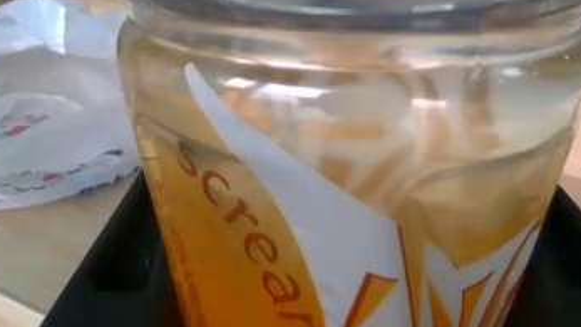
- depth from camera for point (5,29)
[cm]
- 55.1 cm
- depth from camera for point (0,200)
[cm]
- 39.7 cm
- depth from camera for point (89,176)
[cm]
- 43.2 cm
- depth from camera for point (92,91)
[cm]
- 55.2 cm
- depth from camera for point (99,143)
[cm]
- 42.8 cm
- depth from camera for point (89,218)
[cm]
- 41.3 cm
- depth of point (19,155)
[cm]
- 37.3 cm
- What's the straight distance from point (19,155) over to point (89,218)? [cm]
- 7.1 cm
